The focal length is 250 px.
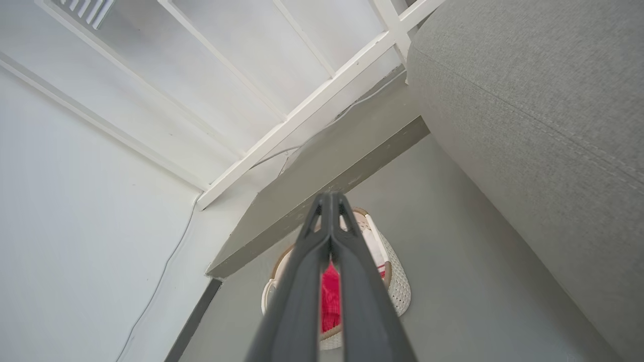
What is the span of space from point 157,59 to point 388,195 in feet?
2.890

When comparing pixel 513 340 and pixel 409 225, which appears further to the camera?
pixel 409 225

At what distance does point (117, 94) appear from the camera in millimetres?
738

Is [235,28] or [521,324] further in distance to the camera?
[235,28]

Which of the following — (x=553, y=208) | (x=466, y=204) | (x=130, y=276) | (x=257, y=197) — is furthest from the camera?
(x=257, y=197)

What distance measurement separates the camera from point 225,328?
803 millimetres

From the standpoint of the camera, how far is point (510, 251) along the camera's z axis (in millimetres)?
419

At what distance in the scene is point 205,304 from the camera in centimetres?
93.4

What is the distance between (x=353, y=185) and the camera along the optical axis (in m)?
0.783

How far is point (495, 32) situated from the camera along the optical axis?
0.868 feet

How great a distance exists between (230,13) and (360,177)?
686 mm

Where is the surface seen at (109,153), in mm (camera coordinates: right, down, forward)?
(-660, -74, 730)

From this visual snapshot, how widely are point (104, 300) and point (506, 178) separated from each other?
107.3 centimetres

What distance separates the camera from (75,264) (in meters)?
0.684

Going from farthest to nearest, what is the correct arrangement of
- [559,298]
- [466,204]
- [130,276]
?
[130,276] → [466,204] → [559,298]

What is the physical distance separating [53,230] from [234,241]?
52.4 centimetres

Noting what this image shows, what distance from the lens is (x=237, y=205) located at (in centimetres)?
101.5

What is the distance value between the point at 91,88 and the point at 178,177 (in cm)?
35.8

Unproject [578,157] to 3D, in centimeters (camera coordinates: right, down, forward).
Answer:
(18.5, -1.5, 17.2)

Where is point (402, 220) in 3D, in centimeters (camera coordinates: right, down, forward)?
(19.1, 10.4, 59.8)

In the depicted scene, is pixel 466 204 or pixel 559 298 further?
pixel 466 204

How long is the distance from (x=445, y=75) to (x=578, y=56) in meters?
0.150

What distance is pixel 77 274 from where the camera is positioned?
68.7 cm
